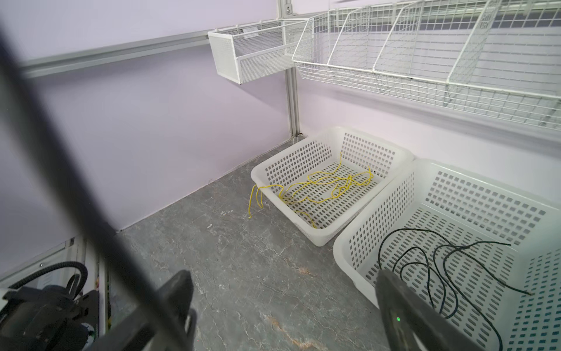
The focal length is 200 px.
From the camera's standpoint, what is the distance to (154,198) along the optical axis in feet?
2.082

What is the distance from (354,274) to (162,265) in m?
0.427

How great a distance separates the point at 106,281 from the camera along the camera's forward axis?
0.444m

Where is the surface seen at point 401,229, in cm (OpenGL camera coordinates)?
(26.0, -12.6, -43.4)

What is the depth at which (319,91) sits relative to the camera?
0.706 meters

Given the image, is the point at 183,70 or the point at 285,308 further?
the point at 183,70

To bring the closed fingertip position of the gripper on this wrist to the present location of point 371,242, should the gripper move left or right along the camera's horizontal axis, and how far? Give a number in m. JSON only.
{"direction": "right", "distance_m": 0.177}

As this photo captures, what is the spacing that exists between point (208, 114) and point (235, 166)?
0.221m

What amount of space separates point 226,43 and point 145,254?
0.521 m

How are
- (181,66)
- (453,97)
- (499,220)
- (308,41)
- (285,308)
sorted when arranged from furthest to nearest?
(308,41) > (181,66) > (499,220) > (285,308) > (453,97)

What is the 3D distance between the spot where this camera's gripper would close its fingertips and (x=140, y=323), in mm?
55

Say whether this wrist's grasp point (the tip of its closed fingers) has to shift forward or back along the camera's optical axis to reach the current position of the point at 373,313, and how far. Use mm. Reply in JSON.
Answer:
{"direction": "forward", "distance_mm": 244}

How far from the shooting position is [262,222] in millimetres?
517

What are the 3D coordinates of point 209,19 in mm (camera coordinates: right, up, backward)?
(-206, 386, -544)

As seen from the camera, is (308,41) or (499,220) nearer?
(499,220)

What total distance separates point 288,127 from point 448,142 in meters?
0.562

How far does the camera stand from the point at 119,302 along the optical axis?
0.407 meters

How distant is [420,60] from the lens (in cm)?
42.5

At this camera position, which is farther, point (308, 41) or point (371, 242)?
point (308, 41)

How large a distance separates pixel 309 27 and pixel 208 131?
17.01 inches

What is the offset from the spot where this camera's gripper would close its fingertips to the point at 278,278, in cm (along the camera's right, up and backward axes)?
(-0.8, -16.0, -30.9)

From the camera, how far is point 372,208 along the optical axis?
0.379 m

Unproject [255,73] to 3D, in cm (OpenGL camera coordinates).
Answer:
(-7.3, 23.1, -51.1)

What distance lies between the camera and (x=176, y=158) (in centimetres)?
63.0

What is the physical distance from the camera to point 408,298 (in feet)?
0.241

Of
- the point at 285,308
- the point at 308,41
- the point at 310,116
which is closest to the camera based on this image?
the point at 285,308

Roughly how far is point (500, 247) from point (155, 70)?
864 mm
